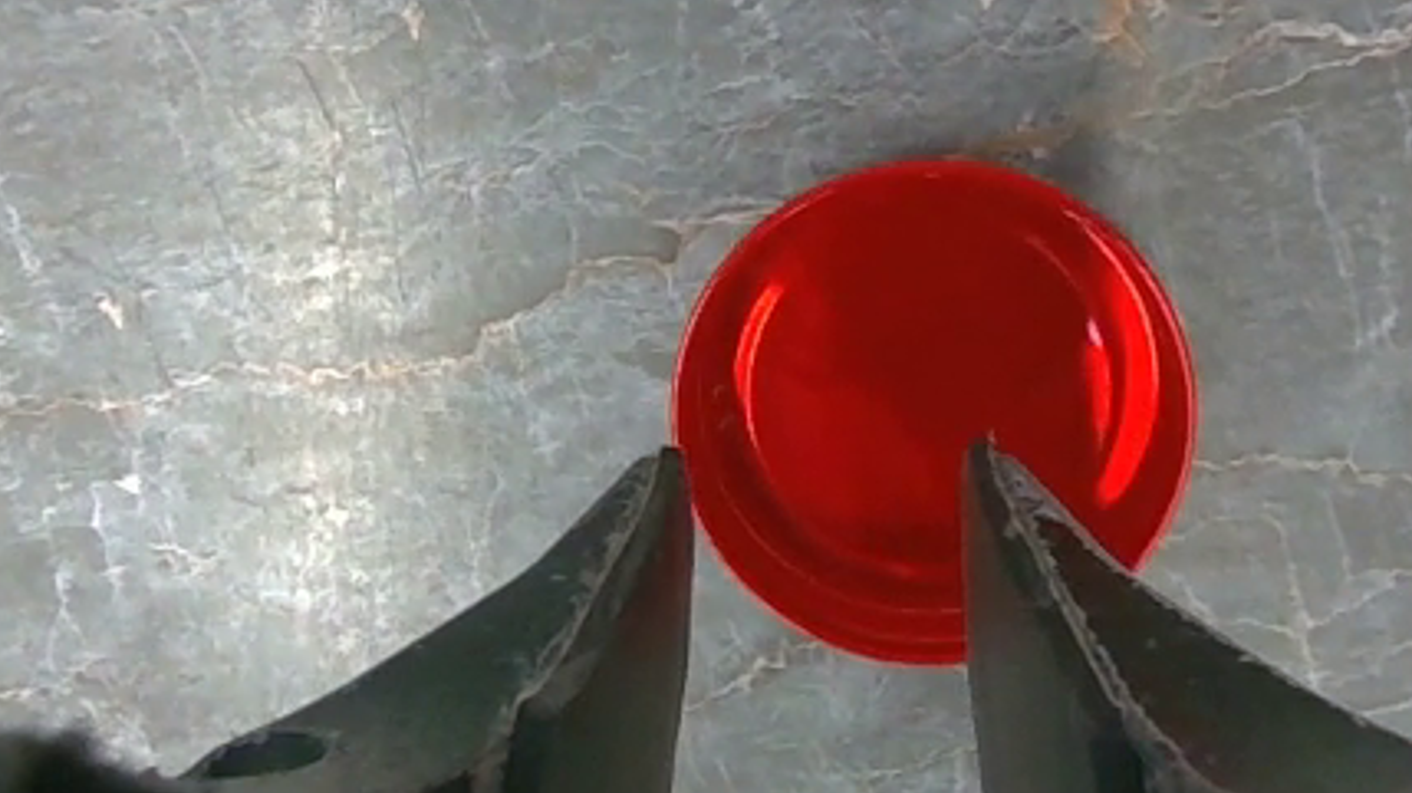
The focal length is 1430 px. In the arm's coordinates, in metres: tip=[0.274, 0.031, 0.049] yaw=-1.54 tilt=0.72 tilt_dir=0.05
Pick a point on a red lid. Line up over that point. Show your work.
Red lid: at (933, 317)
Spot straight below the gripper: (835, 407)
Gap right in the image ≈ 0.011 m
Gap up in the image ≈ 0.012 m
Image right, in the arm's axes = (cos(yaw), sin(yaw)) = (cos(-1.54), sin(-1.54)) = (0.031, -1.000)
Image up, in the arm's axes = (-sin(yaw), cos(yaw)) = (1.000, 0.031)
Move = gap right * image right + gap up * image up = 0.011 * (0.031, -1.000) + 0.012 * (1.000, 0.031) = (0.012, -0.011) m
Target = tip + move = (0.274, 0.031) + (0.012, -0.011) = (0.286, 0.020) m
Distance to move = sqrt(0.012^2 + (-0.011)^2) = 0.016 m
Lined up to begin with (within 0.02 m)? 0.016 < 0.02, so yes
